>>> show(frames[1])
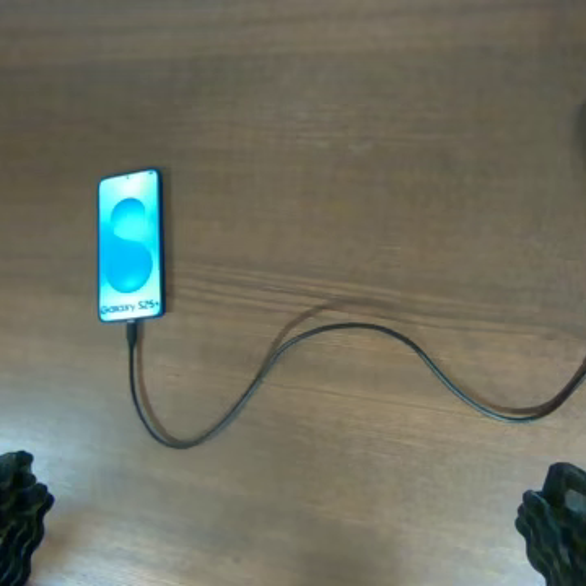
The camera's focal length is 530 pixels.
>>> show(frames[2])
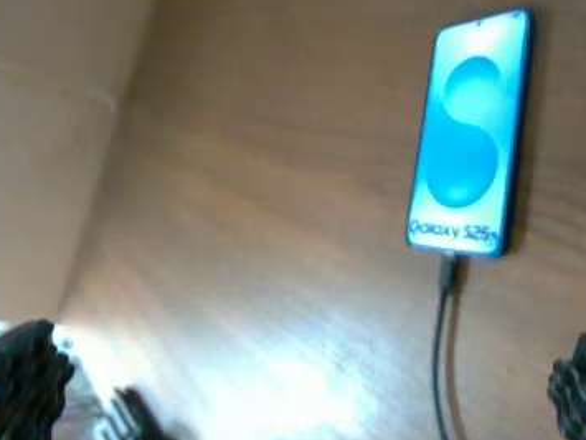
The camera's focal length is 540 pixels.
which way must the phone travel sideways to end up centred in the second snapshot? Left.
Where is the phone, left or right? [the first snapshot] Left.
